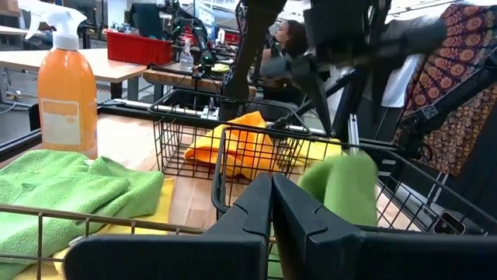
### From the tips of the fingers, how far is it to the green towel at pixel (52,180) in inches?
13.9

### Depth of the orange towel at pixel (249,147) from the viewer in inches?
19.8

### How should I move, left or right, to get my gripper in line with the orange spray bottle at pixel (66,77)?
left

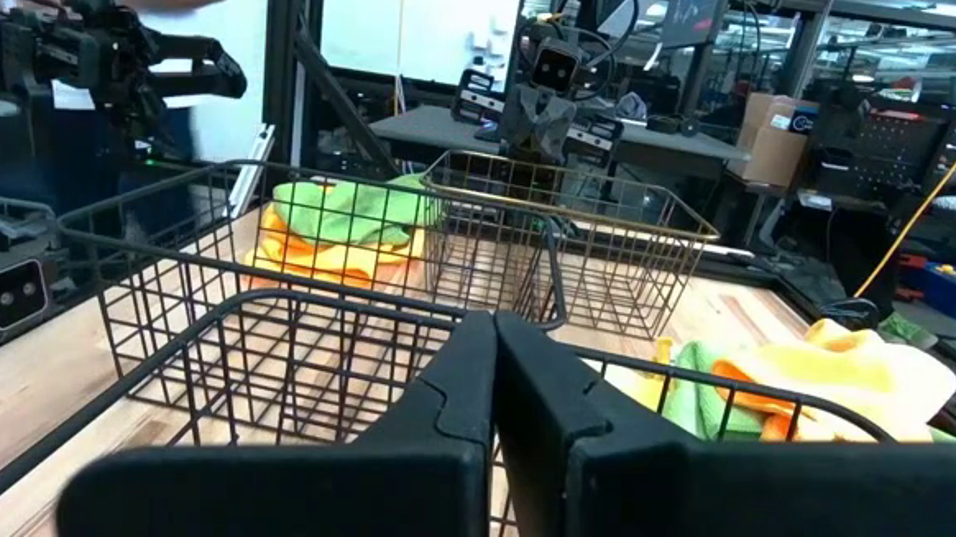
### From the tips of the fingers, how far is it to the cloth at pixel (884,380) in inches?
17.7

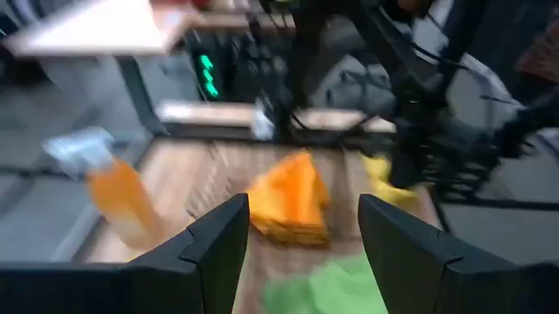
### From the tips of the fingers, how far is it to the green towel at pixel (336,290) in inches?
14.2

